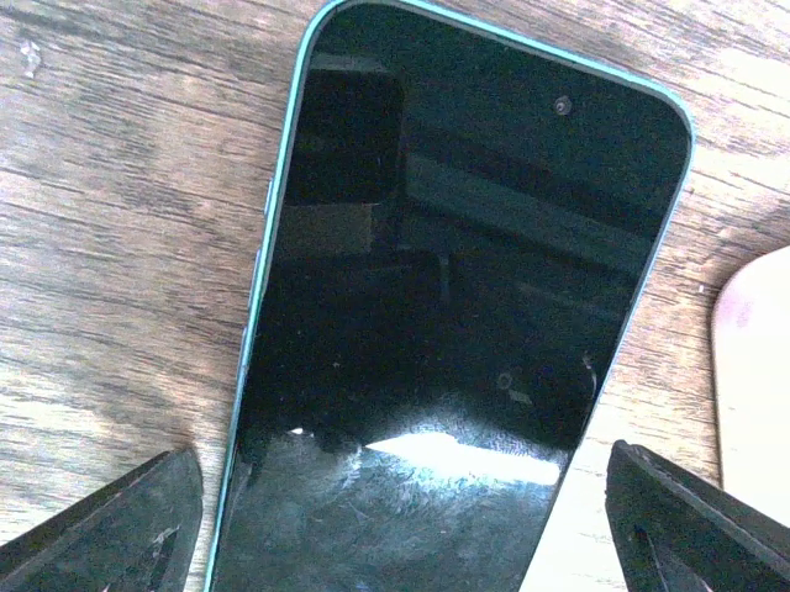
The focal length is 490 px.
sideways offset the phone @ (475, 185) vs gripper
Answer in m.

right 0.012 m

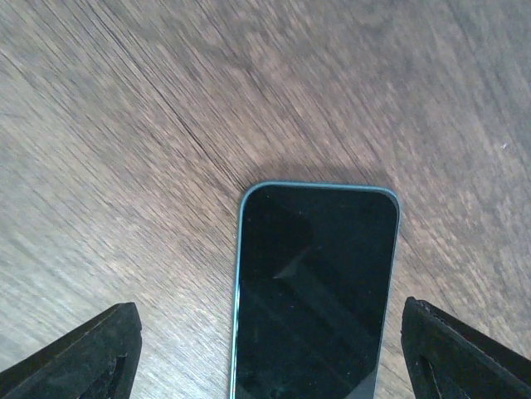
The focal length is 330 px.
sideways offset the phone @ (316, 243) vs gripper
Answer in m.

right 0.020 m

